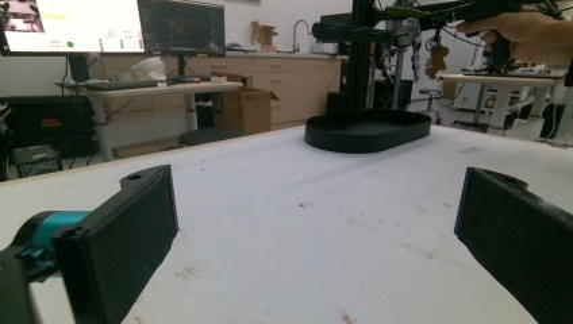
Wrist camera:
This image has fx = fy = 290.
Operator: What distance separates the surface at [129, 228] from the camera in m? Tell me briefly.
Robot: It's roughly 0.06 metres from the lens.
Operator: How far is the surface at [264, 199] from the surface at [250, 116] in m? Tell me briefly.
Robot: Just about 2.08 metres.
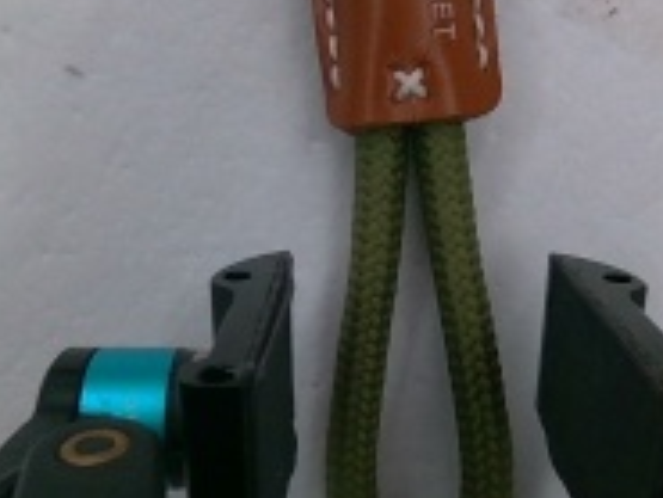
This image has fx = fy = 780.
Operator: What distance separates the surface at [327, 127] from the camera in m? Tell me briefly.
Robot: It's roughly 0.11 metres from the lens.
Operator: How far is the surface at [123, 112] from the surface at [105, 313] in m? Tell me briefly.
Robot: Just about 0.03 metres.
